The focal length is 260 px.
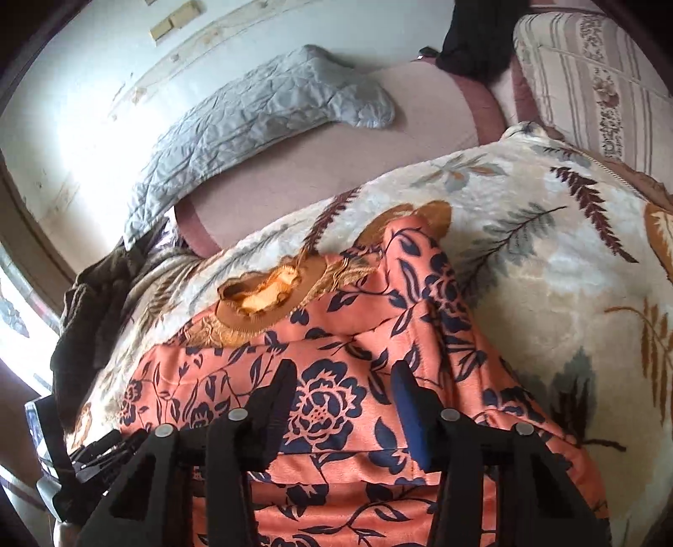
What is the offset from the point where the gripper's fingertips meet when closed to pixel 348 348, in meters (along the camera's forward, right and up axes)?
(0.056, 0.004, -0.002)

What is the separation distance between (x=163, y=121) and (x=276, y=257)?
677 mm

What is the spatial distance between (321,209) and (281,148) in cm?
14.5

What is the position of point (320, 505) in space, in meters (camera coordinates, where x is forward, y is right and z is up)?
(0.126, -0.013, -0.135)

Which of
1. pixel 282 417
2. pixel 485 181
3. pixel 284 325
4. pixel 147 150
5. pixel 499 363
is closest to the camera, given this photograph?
pixel 282 417

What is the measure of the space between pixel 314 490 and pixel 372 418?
0.226 feet

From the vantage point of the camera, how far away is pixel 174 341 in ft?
1.053

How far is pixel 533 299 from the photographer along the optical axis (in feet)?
0.553

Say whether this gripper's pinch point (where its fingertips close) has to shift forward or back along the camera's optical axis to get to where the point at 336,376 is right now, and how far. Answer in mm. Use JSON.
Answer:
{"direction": "forward", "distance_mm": 39}

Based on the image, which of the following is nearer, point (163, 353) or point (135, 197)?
point (163, 353)

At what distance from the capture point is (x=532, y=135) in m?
0.343

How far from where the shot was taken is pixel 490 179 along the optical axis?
29.5 centimetres

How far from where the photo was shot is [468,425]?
6.9 centimetres

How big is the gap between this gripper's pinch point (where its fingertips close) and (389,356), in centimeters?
4.9

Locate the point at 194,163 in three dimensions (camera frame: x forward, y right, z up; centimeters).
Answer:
(36.2, -26.1, 23.7)

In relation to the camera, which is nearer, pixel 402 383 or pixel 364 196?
pixel 402 383

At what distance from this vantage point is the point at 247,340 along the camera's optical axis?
0.868ft

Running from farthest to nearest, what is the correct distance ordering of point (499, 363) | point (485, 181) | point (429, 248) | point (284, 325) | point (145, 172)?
1. point (145, 172)
2. point (485, 181)
3. point (284, 325)
4. point (429, 248)
5. point (499, 363)

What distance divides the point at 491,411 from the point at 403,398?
6.6 centimetres

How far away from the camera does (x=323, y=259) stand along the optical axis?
0.291 m

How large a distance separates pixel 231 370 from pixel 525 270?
0.284 meters

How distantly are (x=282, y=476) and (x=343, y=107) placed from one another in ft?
1.576

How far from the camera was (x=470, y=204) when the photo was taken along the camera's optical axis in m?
0.274

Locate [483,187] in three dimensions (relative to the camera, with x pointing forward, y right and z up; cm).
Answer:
(28.8, 19.2, 14.6)

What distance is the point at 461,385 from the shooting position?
5.06 inches

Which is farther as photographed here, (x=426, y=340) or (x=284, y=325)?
(x=284, y=325)

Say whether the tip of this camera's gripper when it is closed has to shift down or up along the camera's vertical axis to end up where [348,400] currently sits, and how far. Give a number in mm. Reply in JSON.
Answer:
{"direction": "down", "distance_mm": 29}
